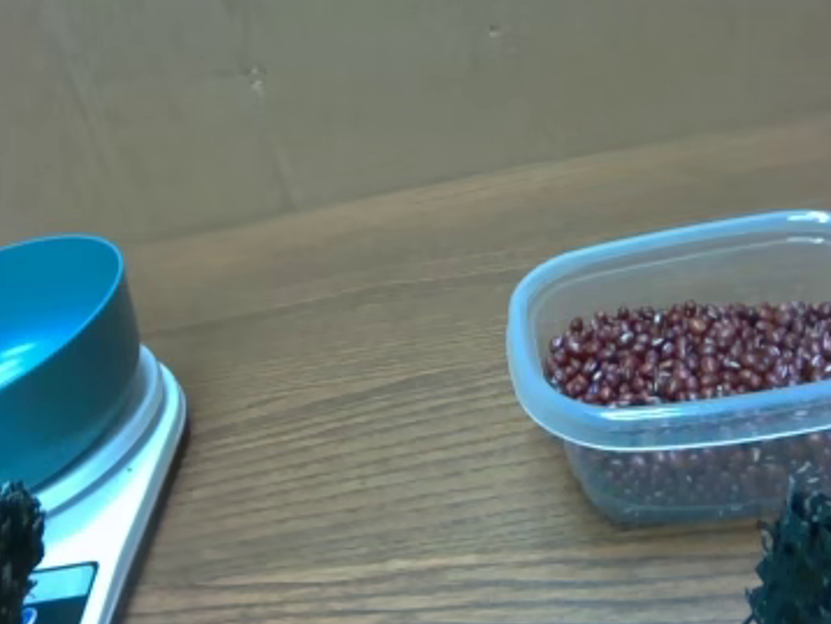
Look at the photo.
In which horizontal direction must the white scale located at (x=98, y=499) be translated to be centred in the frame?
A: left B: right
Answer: B
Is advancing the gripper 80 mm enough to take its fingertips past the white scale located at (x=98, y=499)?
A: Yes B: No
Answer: B
